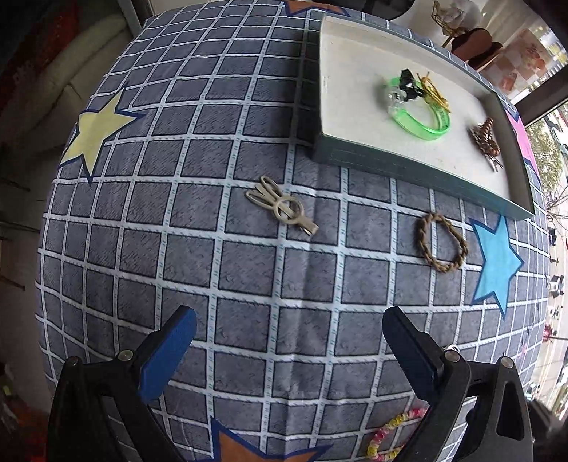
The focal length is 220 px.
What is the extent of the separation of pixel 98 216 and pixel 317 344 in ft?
0.696

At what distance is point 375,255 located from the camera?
0.516ft

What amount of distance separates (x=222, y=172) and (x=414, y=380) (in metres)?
0.173

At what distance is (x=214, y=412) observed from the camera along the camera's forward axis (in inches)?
5.01

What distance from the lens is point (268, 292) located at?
148mm

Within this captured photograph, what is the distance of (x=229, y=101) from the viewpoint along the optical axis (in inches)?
6.89

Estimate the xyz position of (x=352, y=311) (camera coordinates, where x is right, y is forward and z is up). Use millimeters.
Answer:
(50, 149, -57)

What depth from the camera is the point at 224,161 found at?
16.4cm

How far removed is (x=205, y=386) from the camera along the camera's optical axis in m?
0.132

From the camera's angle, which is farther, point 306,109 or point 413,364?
point 306,109

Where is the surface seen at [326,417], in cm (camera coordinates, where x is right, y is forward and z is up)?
(3.3, 13.1, -14.8)

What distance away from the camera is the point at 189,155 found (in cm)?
16.3

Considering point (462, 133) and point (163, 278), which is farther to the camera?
point (462, 133)

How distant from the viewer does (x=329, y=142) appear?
0.137m

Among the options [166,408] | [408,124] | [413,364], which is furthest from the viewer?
[408,124]

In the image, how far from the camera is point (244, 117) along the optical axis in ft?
0.565

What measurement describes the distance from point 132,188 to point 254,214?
0.358 feet

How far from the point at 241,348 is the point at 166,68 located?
29.5cm

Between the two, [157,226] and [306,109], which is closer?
[157,226]

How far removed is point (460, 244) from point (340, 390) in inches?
6.59

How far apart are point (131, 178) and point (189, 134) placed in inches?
2.46

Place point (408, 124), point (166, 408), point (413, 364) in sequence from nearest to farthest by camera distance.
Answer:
point (413, 364) < point (166, 408) < point (408, 124)

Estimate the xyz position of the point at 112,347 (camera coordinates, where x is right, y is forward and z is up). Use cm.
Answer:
(-14.8, 13.0, -9.6)
